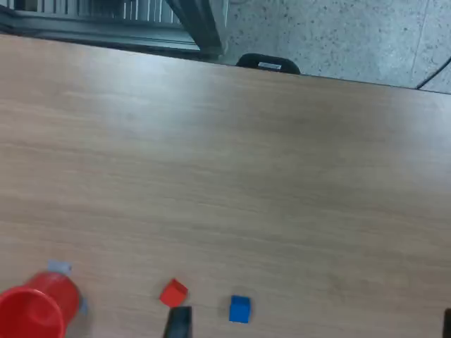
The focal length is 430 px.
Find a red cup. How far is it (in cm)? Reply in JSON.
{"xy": [38, 309], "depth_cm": 60.2}
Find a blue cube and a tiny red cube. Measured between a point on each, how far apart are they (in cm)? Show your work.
Blue cube: at (240, 305), depth ≈ 57.0 cm
Tiny red cube: at (174, 293), depth ≈ 57.0 cm
Difference across the image ≈ 8.9 cm
Depth difference = 57.0 - 57.0 = 0.0 cm
Total distance = √(difference across the image² + depth difference²) = √(8.9² + 0.0²) = 8.9 cm
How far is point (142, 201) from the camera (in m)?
0.579
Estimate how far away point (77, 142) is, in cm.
57.0
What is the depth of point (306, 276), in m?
0.586
